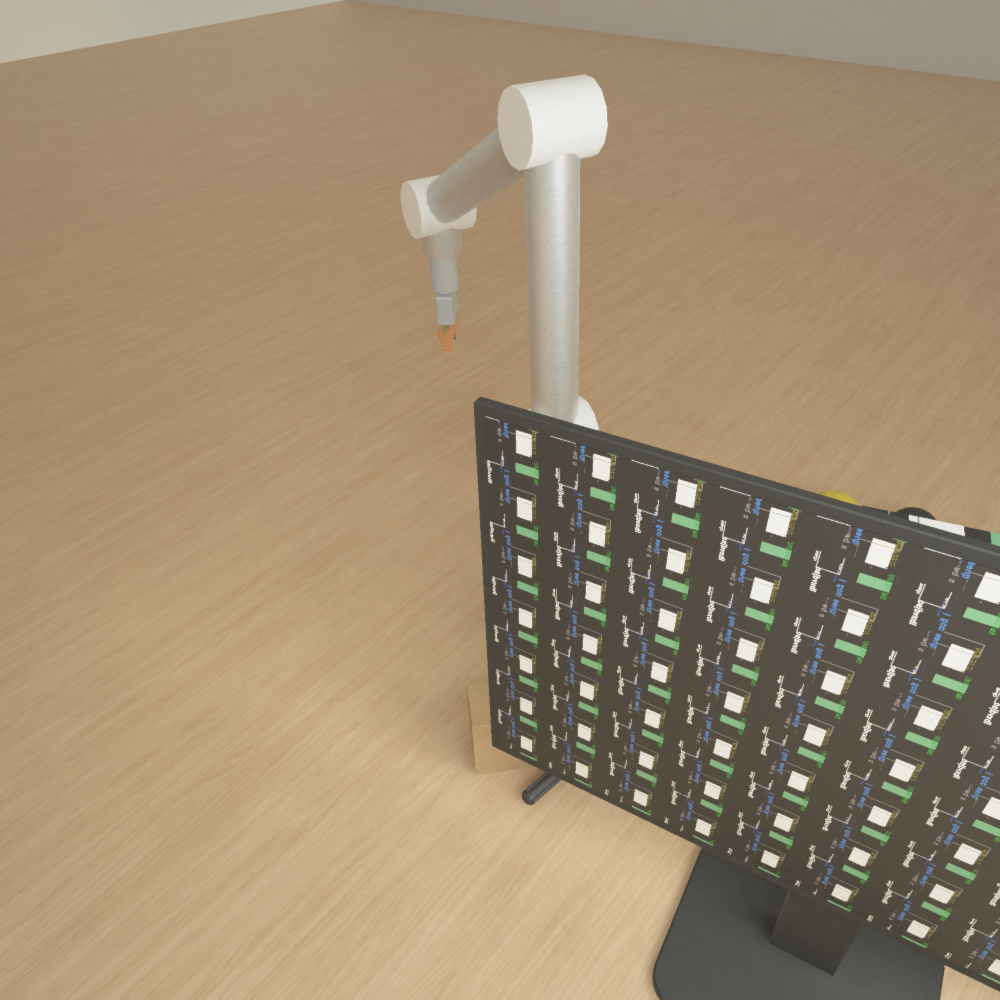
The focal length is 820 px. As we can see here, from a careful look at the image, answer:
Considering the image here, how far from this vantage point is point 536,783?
856 mm

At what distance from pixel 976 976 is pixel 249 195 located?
236.9 cm

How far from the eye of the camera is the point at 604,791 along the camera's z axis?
711 millimetres

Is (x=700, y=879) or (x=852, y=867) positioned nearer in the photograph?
(x=852, y=867)

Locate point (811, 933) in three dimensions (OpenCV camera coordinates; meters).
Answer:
(0.261, 0.364, 0.691)

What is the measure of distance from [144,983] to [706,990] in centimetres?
49.2

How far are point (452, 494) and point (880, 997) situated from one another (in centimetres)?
80.9

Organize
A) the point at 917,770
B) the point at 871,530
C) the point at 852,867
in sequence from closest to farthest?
1. the point at 871,530
2. the point at 917,770
3. the point at 852,867

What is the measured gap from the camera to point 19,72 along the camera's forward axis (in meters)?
3.694

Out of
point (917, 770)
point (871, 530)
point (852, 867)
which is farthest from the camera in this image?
point (852, 867)

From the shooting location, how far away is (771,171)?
2.385 metres

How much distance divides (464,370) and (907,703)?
3.812 feet

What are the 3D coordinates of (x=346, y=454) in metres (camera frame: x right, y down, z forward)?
(-0.251, -0.074, 1.347)

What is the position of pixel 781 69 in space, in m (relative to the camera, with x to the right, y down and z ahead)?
(1.149, -1.757, 3.365)

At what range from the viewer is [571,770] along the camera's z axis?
2.359 ft

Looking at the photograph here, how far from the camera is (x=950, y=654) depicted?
1.488 feet

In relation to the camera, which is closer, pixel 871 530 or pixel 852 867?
pixel 871 530

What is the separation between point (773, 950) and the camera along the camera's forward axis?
0.729 meters

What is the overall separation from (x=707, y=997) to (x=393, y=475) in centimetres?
83.1

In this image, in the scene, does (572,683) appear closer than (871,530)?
No

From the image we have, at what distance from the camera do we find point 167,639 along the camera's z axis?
1045 millimetres

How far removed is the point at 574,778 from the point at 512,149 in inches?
25.48

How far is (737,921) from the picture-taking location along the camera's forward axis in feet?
2.457
